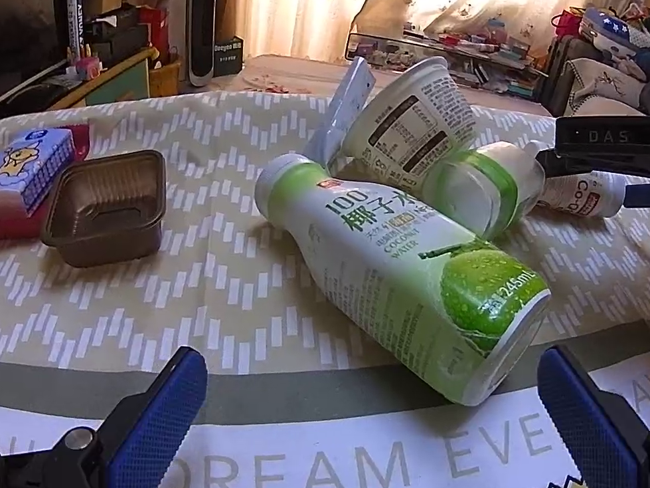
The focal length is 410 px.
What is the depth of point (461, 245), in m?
0.149
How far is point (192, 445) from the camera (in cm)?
12.5
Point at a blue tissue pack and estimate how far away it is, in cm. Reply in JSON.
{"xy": [22, 167], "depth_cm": 17.9}
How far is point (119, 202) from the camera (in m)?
0.205
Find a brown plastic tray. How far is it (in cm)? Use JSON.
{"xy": [108, 207], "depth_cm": 20.3}
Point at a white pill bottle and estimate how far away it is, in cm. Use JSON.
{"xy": [583, 201], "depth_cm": 26.2}
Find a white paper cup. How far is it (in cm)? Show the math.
Pixel: (410, 121)
Edge pixels: (379, 93), (439, 160)
Apparent size = sqrt((439 - 379)^2 + (160 - 93)^2) = 90 px
Physical size ≈ 5.2 cm
Depth = focal length * physical size / apparent size = 410 * 5.2 / 90 = 23.7 cm
